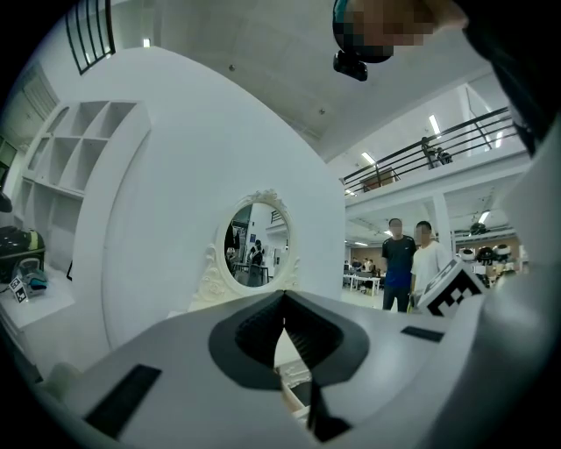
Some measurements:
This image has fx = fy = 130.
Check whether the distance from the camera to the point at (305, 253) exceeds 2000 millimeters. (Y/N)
N

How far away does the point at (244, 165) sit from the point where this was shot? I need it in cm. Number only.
89.1

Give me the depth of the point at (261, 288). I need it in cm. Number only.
79.1

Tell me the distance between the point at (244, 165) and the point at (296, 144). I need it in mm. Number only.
633

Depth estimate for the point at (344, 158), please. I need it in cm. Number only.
475.6

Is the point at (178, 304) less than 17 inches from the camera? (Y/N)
N

